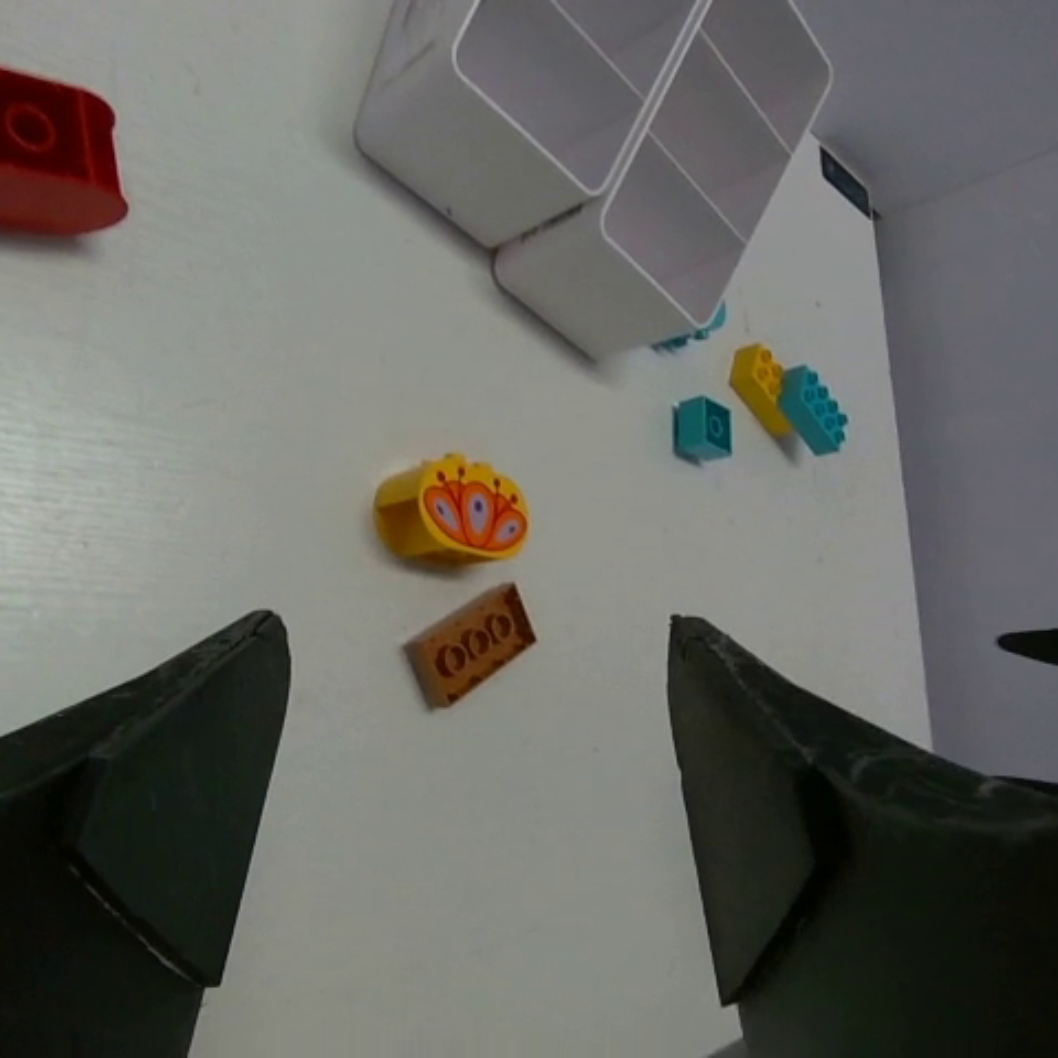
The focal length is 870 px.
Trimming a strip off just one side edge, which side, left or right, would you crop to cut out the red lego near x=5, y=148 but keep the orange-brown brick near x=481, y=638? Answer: Left
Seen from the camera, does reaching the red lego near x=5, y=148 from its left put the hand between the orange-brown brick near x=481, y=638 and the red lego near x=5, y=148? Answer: No
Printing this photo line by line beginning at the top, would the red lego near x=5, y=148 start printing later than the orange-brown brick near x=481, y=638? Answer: No
